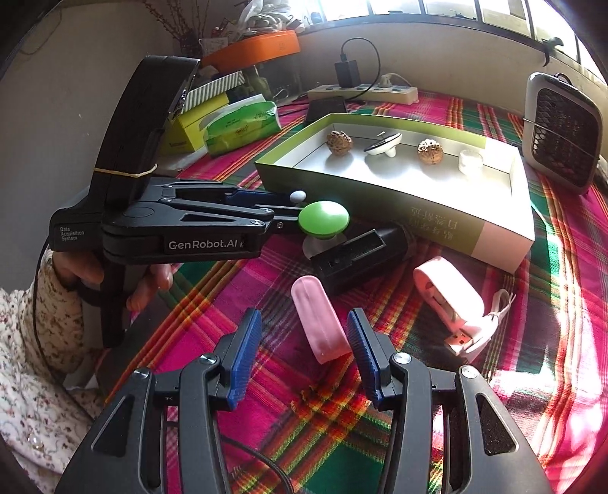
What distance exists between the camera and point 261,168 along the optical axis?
8.50 inches

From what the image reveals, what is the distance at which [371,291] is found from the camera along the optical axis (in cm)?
14.0

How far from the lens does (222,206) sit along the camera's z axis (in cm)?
12.8

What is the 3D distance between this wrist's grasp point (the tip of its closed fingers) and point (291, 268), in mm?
48

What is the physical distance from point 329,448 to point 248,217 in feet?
0.436

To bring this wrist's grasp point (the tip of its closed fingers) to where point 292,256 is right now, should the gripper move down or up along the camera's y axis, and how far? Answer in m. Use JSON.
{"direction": "up", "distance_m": 0.035}

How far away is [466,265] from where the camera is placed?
0.427 feet

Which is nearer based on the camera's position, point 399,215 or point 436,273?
point 436,273

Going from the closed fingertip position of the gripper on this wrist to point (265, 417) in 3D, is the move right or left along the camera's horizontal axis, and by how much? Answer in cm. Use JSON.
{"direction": "left", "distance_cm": 2.1}

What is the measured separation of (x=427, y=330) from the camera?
11.5cm

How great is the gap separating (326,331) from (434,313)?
2.67 inches

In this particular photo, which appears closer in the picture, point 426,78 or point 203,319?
point 203,319

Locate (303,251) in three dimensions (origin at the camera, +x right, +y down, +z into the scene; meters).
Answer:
(0.001, -0.002, 0.176)

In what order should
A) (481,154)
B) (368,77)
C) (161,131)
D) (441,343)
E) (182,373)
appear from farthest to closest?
(368,77) > (481,154) > (441,343) > (161,131) > (182,373)

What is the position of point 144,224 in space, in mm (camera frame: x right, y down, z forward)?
(-68, -13, 83)

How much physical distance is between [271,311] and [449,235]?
13.0cm

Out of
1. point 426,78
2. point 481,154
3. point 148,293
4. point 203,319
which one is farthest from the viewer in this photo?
point 426,78

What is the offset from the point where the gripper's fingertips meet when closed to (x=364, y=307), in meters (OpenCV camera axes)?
(0.036, -0.005, 0.006)

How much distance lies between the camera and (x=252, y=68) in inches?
17.62

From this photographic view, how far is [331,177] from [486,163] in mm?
185

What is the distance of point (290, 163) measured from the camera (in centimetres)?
25.2

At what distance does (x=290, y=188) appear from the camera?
21.3 cm

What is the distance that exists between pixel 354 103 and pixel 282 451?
0.524m

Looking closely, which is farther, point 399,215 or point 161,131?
point 399,215

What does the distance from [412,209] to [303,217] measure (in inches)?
2.88

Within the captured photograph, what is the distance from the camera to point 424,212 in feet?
0.446

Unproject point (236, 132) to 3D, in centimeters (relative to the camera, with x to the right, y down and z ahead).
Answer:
(-10.9, -20.3, 34.2)
